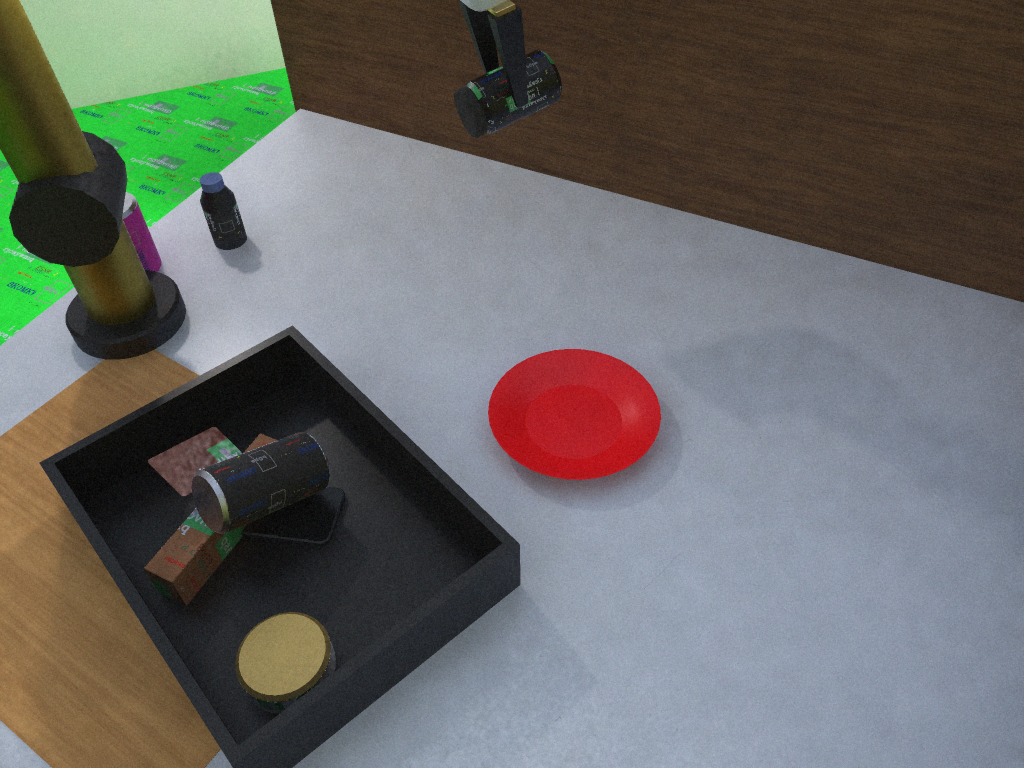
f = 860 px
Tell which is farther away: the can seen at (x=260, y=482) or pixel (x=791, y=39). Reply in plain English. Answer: It would be pixel (x=791, y=39).
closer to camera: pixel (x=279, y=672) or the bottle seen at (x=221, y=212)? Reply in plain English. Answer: Pretty sure it's pixel (x=279, y=672).
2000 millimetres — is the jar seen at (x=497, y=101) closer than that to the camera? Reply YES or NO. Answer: YES.
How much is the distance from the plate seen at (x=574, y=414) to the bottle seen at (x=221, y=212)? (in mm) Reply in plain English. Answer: It's about 573 millimetres.
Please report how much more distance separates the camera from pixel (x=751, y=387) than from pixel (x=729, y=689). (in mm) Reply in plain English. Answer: 248 millimetres.
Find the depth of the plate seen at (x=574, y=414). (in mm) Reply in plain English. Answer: 1000 millimetres, roughly.
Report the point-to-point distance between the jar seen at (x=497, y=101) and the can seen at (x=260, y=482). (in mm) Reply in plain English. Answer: Somewhere around 494 millimetres.
